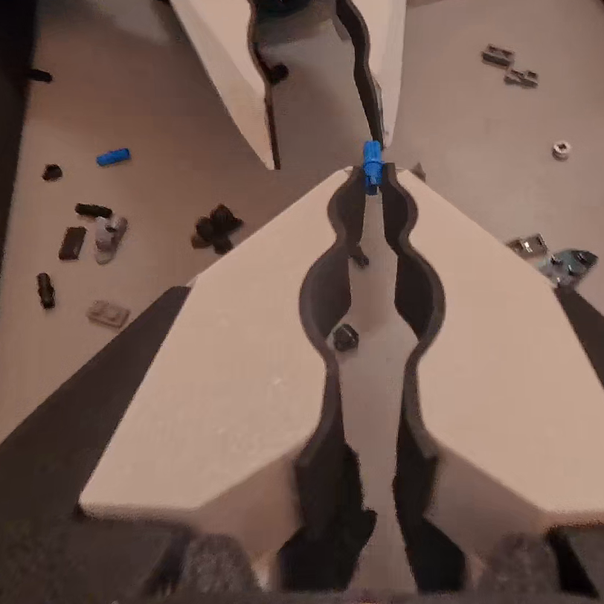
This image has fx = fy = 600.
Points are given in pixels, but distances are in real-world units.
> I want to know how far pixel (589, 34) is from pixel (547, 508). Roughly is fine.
around 12 inches
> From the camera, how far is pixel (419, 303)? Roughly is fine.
around 4 inches
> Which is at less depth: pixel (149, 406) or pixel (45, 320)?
pixel (149, 406)
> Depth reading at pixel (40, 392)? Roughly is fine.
around 10 inches
